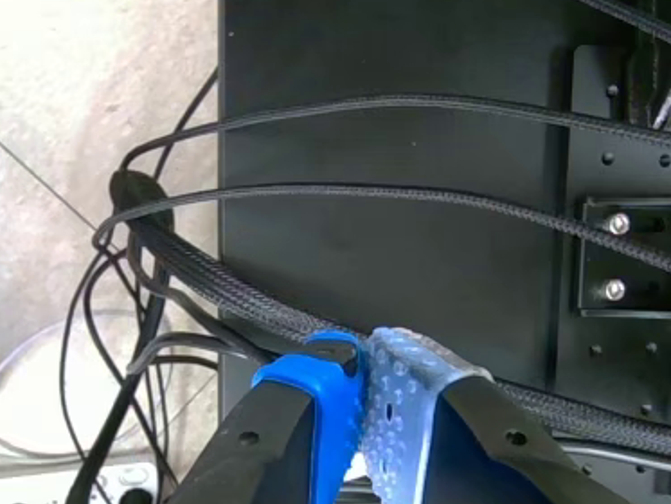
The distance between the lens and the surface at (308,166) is 32.2 centimetres.
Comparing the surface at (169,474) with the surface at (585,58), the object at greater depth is the surface at (169,474).
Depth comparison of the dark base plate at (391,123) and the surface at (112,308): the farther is the surface at (112,308).
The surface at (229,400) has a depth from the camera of 31.7 centimetres.
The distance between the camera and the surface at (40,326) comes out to 77.0 centimetres.
